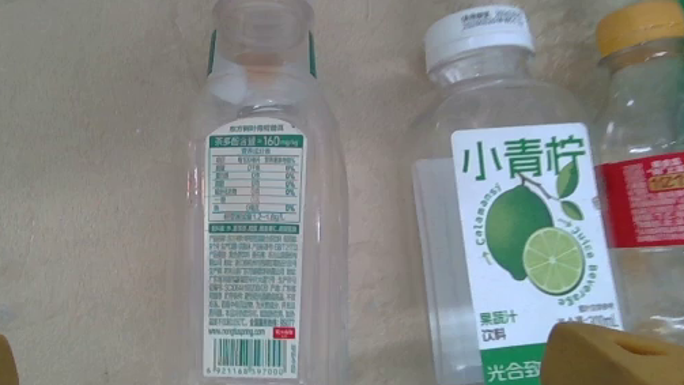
Is the bottle located at (506, 191) at a distance of less than 30 cm from the tips of the gripper fingers? Reply YES or NO.
Answer: YES
